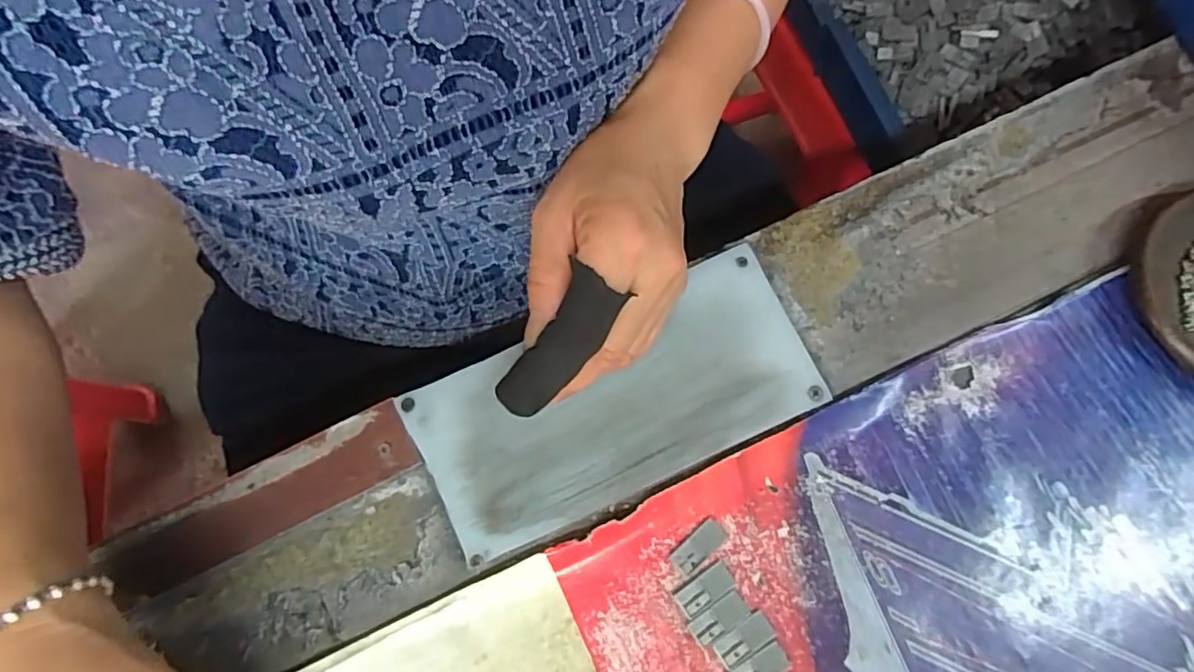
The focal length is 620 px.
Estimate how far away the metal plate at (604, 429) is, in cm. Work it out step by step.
Edge pixels: (433, 484), (792, 321)
Real size ~ 20.0 cm
Size in pixels = sqrt((792 - 433)**2 + (484 - 321)**2) = 394 px
Distance = focal length * real size / size in pixels = 620 * 20.0 / 394 = 31.5 cm
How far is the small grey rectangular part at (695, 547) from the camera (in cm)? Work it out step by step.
Edge pixels: (675, 566), (721, 525)
Real size ~ 3.0 cm
Size in pixels = sqrt((721 - 675)**2 + (566 - 525)**2) = 62 px
Distance = focal length * real size / size in pixels = 620 * 3.0 / 62 = 30.0 cm
